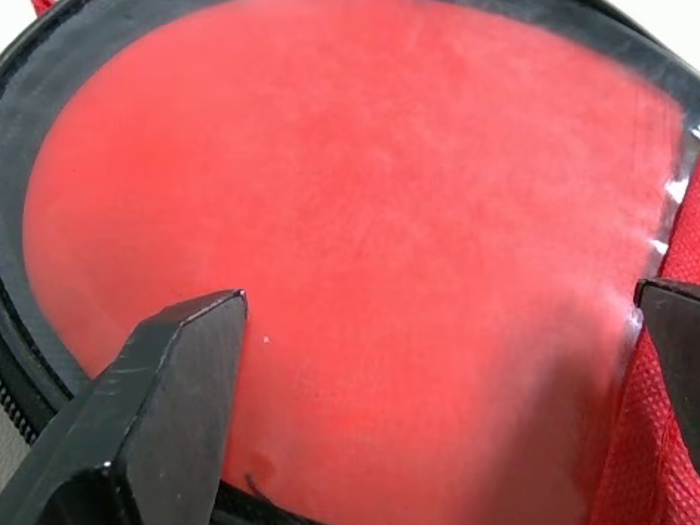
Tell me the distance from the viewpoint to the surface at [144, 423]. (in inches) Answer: 2.5 inches
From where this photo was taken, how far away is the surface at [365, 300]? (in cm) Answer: 11.3 centimeters
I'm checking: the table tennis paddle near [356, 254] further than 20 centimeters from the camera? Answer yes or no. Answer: no
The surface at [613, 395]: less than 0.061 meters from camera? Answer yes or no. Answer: no
